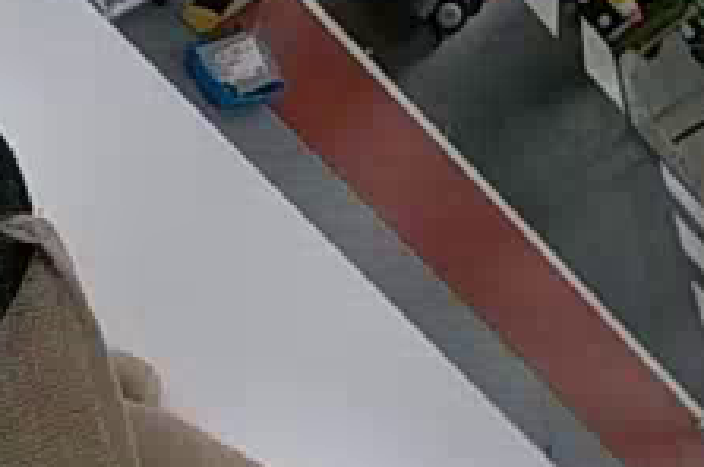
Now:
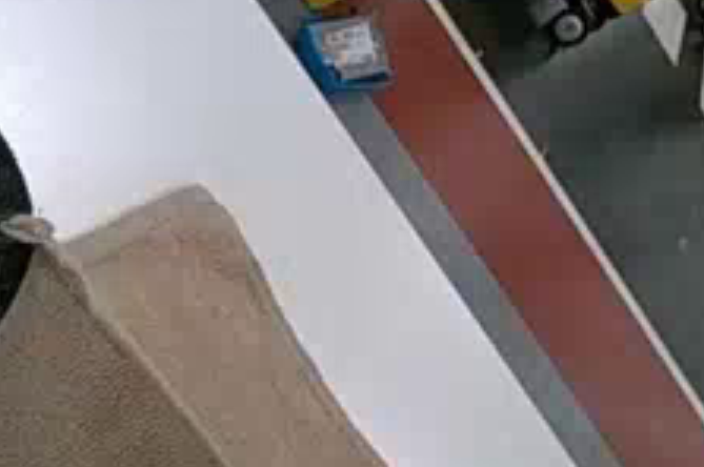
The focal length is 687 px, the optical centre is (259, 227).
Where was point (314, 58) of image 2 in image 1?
[206, 78]
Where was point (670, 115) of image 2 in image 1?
[560, 82]
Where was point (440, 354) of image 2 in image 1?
[321, 302]
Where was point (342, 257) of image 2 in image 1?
[210, 226]
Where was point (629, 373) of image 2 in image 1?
[564, 326]
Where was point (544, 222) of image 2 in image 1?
[458, 198]
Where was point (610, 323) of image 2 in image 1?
[538, 282]
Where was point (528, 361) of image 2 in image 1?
[466, 331]
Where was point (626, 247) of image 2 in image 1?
[540, 209]
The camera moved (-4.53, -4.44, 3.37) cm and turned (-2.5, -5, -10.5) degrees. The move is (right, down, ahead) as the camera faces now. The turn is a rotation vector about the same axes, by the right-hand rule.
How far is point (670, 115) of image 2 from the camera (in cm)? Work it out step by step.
Match in image 1: (560, 82)
Lens distortion: small
Without the rotation = (560, 82) rotated by (2.5, 5, 10.5) degrees = (663, 110)
Disparity in x = 663 - 670 = -7 px, too small to triangulate
Depth by eye ≈ 485.2 cm
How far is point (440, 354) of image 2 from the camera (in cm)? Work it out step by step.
Match in image 1: (321, 302)
Lens distortion: small
Without the rotation = (321, 302) rotated by (2.5, 5, 10.5) degrees = (369, 288)
Disparity in x = 369 - 440 = -71 px
Pixels from centre = 369 - 259 = 110 px
Depth = (focal length · move right - pixels from centre · move ahead) / disparity = (687 · (-4.53) - 110 · 3.37) / (-71) = (-3112.11 - 370.7) / (-71) = -3482.81 / (-71) = 49.1 cm
